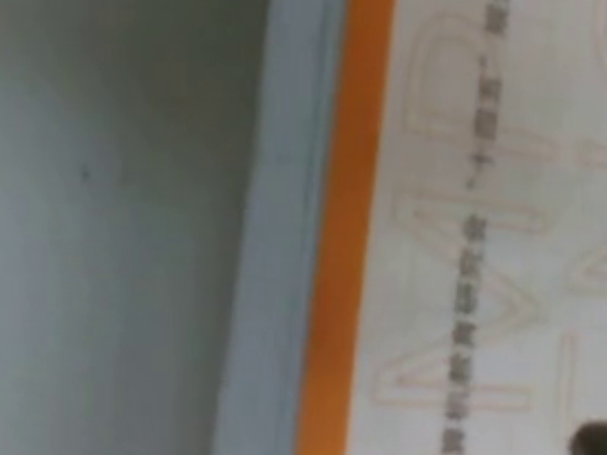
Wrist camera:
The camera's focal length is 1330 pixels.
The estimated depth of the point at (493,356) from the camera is 15.8 centimeters.
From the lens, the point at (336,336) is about 14.4 centimeters away.
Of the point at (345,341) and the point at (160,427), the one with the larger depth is the point at (160,427).
